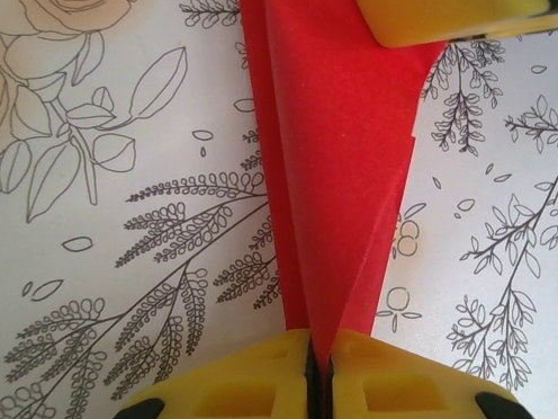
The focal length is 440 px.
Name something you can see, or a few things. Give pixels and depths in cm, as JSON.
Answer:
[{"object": "folded paper", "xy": [330, 142], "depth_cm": 9.3}]

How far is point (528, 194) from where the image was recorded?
0.114 metres

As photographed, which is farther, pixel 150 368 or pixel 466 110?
pixel 466 110

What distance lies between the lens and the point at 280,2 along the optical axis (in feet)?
0.308

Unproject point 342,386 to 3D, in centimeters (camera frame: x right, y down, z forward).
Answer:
(1.0, 2.7, 6.7)

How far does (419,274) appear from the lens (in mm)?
105

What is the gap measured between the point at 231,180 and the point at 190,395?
4.8cm

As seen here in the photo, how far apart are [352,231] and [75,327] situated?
59mm

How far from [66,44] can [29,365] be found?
6.7 centimetres

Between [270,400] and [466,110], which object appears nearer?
[270,400]

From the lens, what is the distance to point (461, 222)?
0.109 m

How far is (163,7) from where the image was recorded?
0.105 meters

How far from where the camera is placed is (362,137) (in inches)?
3.74

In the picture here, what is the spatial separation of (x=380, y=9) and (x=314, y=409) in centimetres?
7.7

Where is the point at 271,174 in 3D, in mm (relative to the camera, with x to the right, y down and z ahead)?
(-2, -8, 102)

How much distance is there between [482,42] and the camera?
0.119 m

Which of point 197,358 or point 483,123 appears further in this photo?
point 483,123

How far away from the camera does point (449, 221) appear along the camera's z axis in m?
0.109
